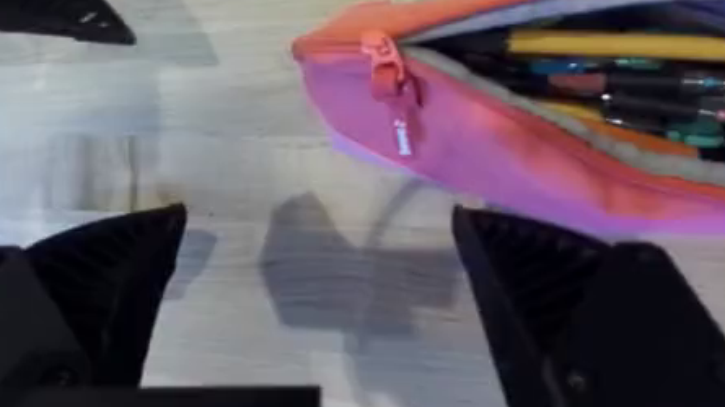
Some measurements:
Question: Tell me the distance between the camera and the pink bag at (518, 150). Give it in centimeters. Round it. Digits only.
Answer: 22

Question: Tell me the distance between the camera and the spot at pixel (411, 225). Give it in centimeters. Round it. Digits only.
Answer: 31

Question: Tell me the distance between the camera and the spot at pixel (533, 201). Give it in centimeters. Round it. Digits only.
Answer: 24

